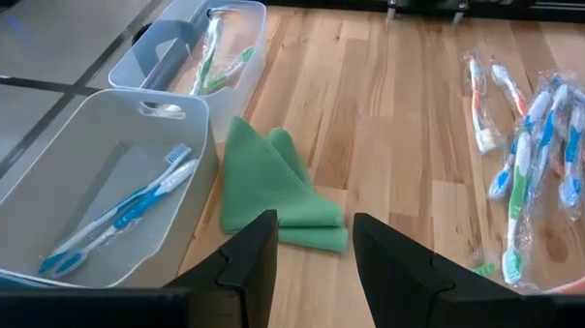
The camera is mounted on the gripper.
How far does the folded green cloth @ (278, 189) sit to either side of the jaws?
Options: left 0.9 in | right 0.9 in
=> left 0.9 in
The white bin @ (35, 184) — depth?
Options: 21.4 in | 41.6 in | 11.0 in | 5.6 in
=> 11.0 in
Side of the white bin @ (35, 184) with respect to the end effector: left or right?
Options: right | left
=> left
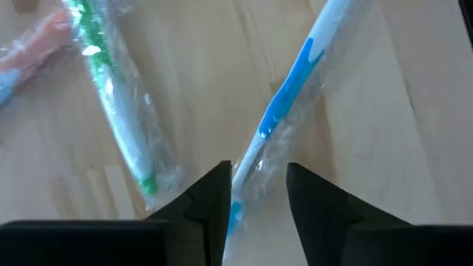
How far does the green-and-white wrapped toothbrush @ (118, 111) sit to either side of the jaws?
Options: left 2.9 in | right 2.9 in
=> left 2.9 in
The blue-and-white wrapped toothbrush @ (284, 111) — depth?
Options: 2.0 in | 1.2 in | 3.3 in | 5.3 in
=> 5.3 in
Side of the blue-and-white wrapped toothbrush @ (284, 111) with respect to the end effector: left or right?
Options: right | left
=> right
